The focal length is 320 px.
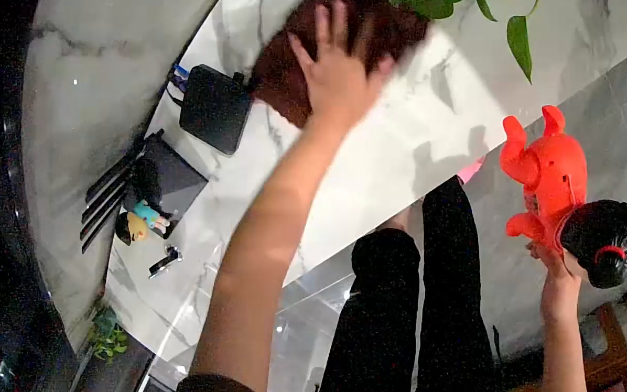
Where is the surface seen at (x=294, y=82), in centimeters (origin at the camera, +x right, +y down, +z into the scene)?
(-2.9, -14.4, 39.7)

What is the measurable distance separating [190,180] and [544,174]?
524mm

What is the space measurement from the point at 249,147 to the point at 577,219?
0.427m

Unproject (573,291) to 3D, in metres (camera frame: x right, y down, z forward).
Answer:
(0.250, 0.099, 0.231)

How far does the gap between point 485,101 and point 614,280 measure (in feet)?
0.847

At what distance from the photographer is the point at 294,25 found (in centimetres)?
35.3

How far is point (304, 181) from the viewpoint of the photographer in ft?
1.047

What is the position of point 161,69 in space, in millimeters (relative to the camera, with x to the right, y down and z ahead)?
(-246, -187, 431)

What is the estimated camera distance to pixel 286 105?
419 mm

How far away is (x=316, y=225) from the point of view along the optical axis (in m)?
0.504

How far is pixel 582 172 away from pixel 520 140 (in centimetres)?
6.4

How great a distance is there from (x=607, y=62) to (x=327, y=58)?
1.163ft

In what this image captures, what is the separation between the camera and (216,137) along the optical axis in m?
0.482

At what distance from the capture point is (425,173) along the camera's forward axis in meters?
0.414

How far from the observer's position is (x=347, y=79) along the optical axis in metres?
0.342

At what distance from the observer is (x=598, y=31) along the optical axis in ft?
0.750

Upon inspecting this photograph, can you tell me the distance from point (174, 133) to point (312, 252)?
1.007ft

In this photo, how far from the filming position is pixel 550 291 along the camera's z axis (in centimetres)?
25.2
